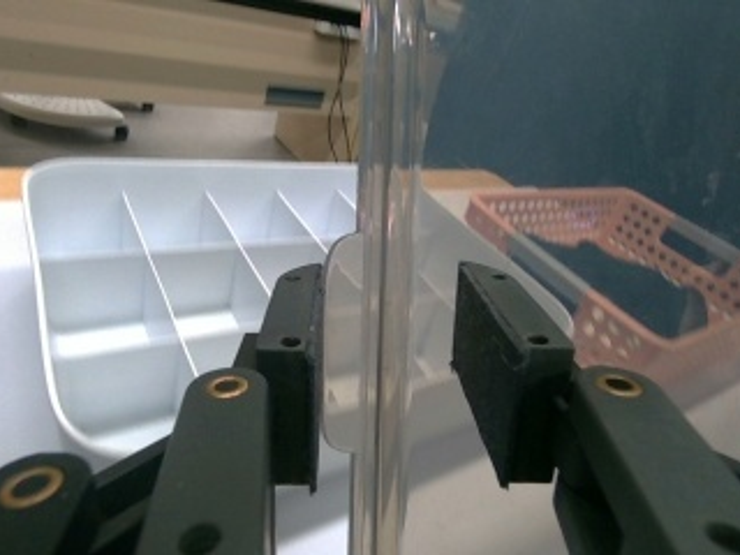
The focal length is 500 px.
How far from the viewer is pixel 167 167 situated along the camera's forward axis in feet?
1.18

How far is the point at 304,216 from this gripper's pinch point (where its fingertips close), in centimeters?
34.7

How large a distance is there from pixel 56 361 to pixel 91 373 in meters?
0.02

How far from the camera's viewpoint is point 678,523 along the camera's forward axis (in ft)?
0.16

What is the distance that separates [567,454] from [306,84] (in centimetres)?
166.7

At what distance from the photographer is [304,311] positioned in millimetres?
89

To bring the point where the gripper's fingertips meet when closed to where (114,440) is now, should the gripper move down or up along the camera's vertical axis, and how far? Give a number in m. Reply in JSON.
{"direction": "down", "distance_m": 0.079}

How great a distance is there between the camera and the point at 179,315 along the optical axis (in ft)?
1.11

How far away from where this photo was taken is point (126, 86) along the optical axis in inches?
52.14

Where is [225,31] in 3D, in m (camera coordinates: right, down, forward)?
(-0.406, -0.690, 1.371)

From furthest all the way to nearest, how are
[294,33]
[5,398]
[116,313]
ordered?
[294,33] → [116,313] → [5,398]

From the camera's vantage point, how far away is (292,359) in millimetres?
76

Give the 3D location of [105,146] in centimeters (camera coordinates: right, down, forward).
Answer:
(-93.7, -46.2, 170.2)

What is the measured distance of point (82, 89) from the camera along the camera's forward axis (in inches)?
49.90

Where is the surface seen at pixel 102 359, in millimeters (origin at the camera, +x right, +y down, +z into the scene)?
(-129, 40, 232)

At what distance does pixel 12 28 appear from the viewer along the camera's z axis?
1.10 meters

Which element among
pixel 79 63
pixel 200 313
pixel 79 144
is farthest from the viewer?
pixel 79 144

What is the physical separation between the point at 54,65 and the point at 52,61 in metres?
0.01

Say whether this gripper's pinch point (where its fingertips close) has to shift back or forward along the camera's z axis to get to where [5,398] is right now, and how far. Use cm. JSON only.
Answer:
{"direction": "forward", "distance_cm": 14.1}

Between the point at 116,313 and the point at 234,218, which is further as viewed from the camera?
the point at 234,218

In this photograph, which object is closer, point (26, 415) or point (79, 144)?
point (26, 415)

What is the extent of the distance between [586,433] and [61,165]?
0.35 meters

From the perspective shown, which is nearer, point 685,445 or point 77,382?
point 685,445

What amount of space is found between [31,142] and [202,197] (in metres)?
1.60

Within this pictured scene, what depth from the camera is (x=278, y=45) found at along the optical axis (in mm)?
1463

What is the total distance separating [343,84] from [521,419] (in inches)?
67.25

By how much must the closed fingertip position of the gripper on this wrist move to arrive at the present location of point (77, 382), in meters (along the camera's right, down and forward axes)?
(-0.144, 0.045, 0.119)
